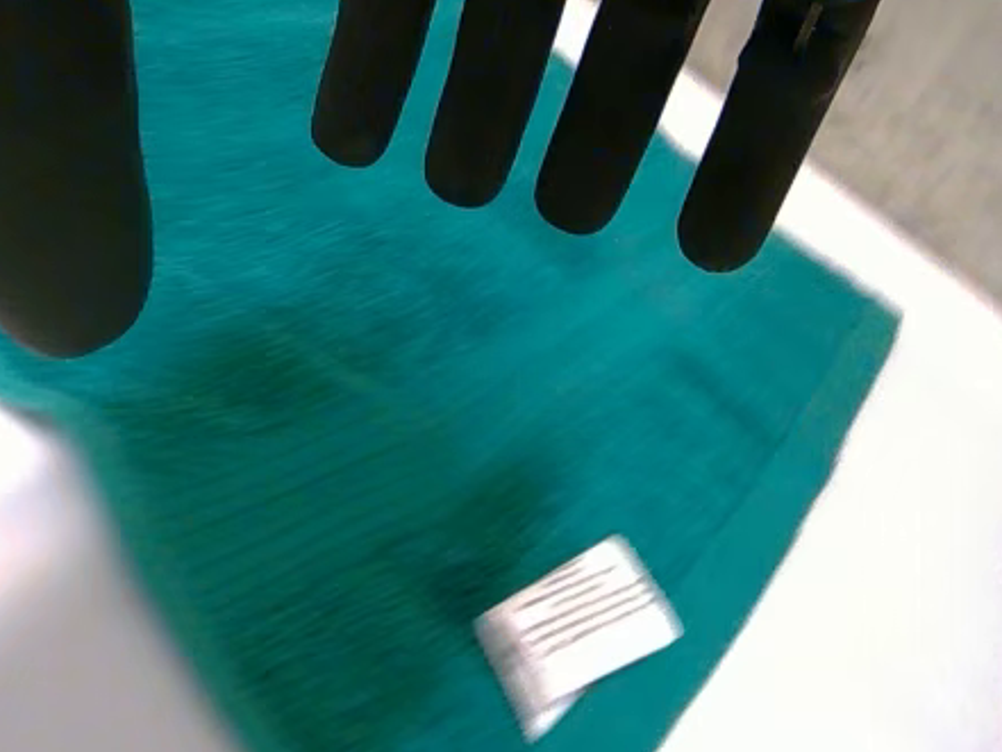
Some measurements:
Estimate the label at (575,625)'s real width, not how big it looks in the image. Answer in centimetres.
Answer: 2.6 centimetres.
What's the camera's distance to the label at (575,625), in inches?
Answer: 8.2 inches.
